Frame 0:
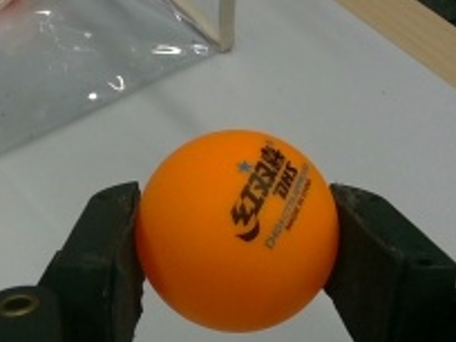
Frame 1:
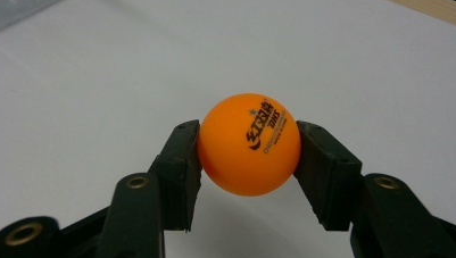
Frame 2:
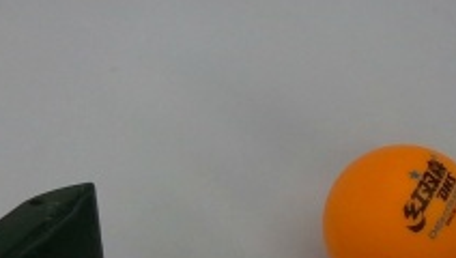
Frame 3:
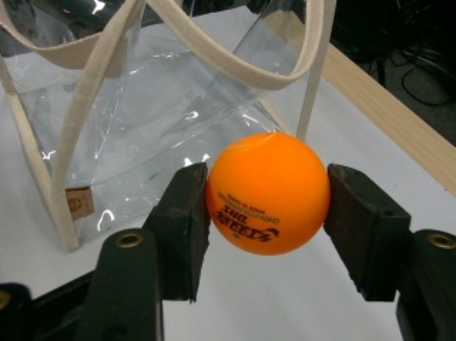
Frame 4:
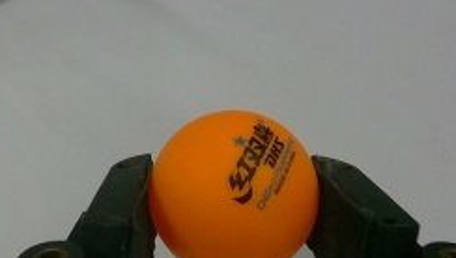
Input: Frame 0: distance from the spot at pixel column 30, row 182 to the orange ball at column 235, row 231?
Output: 8.1 inches
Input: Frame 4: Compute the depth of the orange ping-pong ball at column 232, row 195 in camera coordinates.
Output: 3.1 inches
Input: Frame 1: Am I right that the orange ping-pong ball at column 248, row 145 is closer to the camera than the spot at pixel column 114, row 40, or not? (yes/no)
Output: yes
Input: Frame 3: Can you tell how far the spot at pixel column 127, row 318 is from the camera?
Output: 1.9 inches
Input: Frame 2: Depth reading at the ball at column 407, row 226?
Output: 3.6 inches
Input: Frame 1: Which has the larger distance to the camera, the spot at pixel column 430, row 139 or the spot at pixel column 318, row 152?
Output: the spot at pixel column 430, row 139
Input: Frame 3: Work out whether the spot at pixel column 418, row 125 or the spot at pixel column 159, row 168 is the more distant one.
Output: the spot at pixel column 418, row 125
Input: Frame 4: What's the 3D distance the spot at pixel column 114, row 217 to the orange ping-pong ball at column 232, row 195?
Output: 0.9 inches
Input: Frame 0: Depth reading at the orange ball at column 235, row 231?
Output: 3.1 inches
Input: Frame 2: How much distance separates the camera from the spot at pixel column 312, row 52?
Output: 6.9 inches
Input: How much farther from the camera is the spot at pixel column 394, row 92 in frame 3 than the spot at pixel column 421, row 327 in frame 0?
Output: 51.8 inches
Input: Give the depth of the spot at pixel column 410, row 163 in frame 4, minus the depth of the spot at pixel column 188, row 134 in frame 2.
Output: 1.6 inches
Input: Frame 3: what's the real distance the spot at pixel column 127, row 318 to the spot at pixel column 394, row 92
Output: 62.9 inches
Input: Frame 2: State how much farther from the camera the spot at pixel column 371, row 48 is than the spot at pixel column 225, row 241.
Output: 1.4 inches
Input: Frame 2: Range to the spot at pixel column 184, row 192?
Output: 5.8 inches
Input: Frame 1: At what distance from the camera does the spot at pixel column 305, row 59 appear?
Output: 8.3 inches
